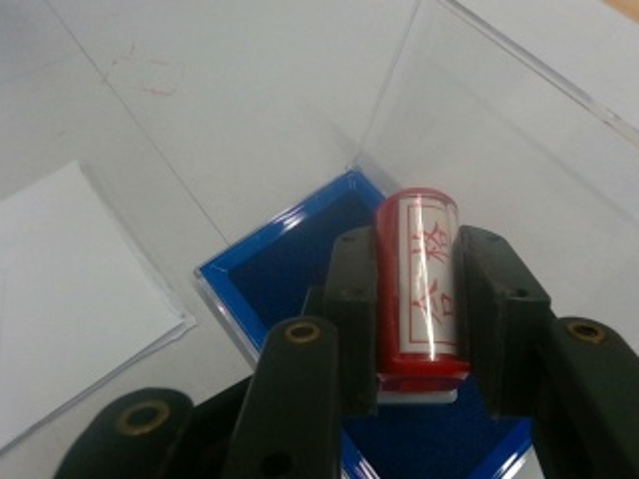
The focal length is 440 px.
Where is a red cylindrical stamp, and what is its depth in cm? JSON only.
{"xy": [422, 364], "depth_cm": 8.4}
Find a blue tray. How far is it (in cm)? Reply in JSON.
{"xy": [418, 442], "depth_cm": 15.1}
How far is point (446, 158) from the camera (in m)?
0.220
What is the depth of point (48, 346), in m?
0.172
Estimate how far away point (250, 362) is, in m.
0.175
